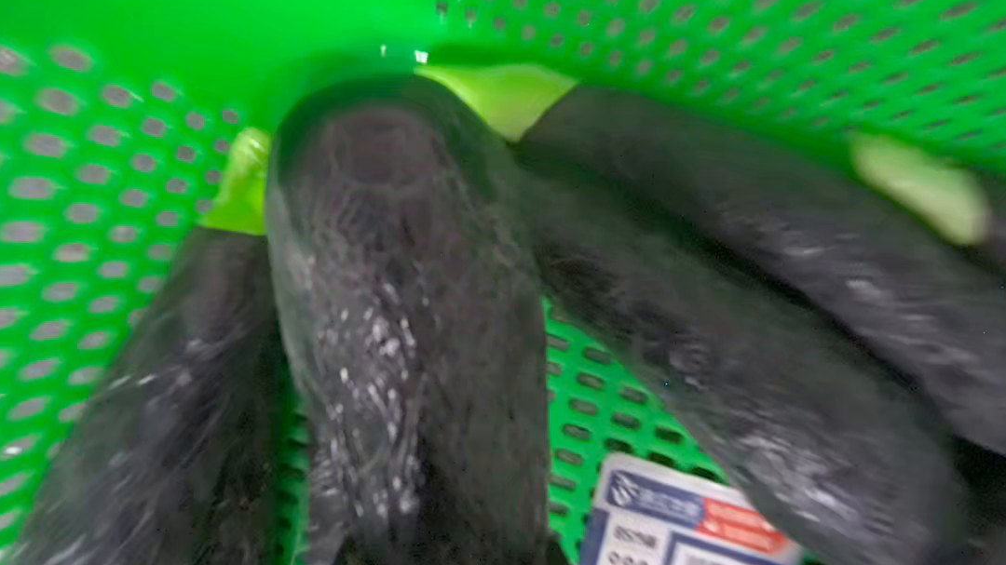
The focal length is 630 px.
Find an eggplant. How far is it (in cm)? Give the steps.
Pixel: (822, 437)
Edges: (677, 417), (788, 299)
Size in the image = sqrt((788 - 677)^2 + (417 - 299)^2) = 162 px
Actual size: about 3.3 cm
Distance from the camera = focal length * actual size / size in the image = 630 * 3.3 / 162 = 12.8 cm
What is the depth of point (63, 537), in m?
0.111
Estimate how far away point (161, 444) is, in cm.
12.0
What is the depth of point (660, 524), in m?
0.161
